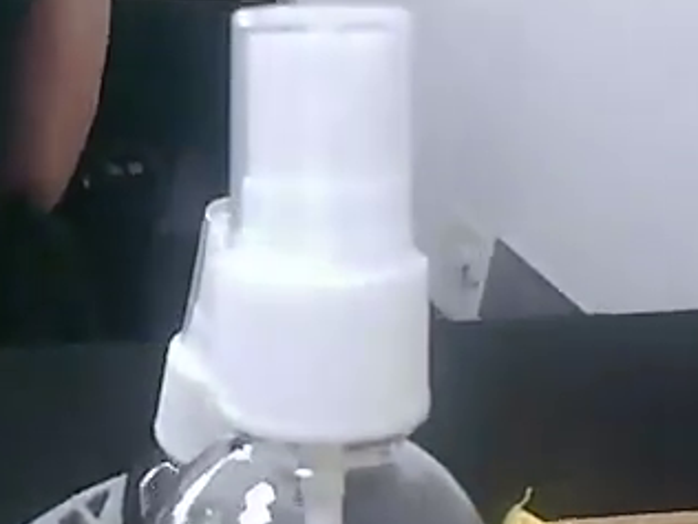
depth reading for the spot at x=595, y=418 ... 41.7cm
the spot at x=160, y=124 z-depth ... 150.0cm
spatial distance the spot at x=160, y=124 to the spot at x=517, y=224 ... 56.3cm
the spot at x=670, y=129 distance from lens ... 101.4cm
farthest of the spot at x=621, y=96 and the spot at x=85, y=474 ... the spot at x=621, y=96
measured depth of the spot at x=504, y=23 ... 127.9cm
